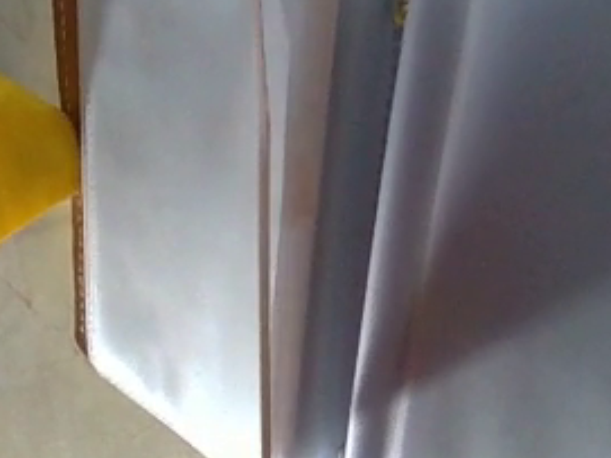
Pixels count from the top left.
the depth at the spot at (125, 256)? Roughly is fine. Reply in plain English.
165 mm.
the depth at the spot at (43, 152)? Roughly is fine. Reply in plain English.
171 mm.
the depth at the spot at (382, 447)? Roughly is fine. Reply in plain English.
130 mm.
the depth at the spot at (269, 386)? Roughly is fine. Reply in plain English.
141 mm.
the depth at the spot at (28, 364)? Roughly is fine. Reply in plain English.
230 mm.
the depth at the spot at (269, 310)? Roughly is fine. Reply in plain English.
136 mm.
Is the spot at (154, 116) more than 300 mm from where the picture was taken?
No.
